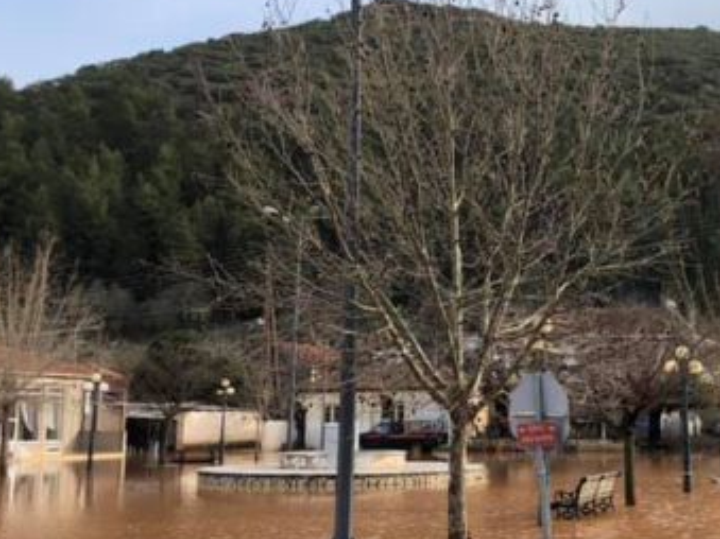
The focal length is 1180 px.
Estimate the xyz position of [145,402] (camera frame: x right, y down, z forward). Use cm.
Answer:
(-1027, 640, 5935)

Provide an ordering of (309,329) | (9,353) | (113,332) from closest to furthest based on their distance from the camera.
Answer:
(309,329)
(9,353)
(113,332)

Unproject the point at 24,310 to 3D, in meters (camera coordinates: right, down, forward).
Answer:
(-12.28, 1.49, 45.65)

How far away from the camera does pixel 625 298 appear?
202 ft

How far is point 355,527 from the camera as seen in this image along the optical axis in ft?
63.9

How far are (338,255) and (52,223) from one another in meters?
67.4

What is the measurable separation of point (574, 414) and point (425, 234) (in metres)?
28.7

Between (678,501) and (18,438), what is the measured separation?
107ft

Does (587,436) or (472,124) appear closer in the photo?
(472,124)

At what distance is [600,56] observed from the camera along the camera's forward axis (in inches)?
643

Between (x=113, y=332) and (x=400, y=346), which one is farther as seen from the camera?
(x=113, y=332)

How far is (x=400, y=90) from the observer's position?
51.0ft

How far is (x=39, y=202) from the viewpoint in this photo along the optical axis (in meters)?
82.9

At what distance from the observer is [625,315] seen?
46.2 metres

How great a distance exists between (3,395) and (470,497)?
21.0 m

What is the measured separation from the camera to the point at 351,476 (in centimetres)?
1529

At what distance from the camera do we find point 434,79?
50.3 ft

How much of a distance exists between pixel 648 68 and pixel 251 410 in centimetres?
3812

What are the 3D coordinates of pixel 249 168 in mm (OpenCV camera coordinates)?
(-1453, -1352, 15995)

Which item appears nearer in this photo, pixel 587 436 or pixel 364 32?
pixel 364 32

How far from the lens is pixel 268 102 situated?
1578 cm

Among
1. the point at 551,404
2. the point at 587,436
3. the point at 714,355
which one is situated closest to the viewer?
the point at 551,404

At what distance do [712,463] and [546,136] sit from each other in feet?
94.4
